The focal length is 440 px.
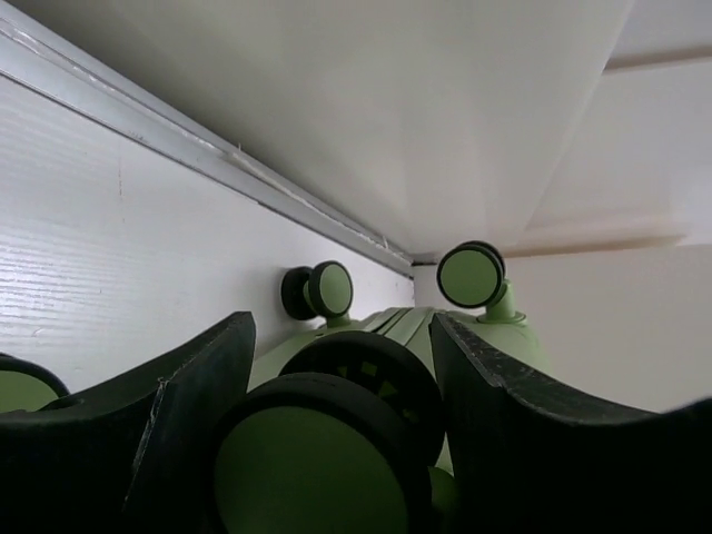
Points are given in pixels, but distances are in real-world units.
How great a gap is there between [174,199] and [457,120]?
24.4 cm

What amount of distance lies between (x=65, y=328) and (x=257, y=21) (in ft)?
0.660

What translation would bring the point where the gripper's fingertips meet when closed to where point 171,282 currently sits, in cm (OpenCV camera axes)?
(-12.0, -1.0, 14.2)

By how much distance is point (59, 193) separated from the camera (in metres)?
0.229

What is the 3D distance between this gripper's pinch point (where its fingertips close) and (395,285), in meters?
0.628

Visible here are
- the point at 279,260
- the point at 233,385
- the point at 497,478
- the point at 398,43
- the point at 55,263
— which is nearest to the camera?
the point at 497,478

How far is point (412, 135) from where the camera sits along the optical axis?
40.3 cm

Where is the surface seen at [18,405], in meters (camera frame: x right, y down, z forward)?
(-0.120, 0.047, 0.152)

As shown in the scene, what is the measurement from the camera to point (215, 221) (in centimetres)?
33.7

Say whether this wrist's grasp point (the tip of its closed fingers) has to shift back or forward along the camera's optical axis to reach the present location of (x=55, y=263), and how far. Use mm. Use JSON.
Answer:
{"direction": "forward", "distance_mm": 74}

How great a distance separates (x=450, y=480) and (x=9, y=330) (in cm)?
20.9

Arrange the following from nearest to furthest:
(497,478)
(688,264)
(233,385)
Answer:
(497,478) < (233,385) < (688,264)

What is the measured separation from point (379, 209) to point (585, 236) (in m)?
0.448

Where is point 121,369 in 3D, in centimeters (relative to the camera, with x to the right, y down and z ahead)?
(-13.9, 5.6, 25.2)

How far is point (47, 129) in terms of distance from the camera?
0.226 meters

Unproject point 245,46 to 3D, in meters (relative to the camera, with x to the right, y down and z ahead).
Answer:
(-0.072, -0.143, 0.272)

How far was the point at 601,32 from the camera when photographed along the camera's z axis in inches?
11.17

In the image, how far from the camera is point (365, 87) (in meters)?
0.323

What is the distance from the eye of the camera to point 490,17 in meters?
0.263

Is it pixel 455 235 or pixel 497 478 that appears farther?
pixel 455 235

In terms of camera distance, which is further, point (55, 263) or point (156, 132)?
point (156, 132)

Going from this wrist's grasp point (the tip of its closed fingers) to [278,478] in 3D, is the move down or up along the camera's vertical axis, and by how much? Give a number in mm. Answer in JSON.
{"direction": "down", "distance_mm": 26}

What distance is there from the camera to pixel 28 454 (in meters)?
0.049

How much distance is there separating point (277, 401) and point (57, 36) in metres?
0.267

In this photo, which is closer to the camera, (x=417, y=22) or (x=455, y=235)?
(x=417, y=22)

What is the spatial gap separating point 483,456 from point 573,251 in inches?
33.15

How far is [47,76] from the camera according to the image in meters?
0.230
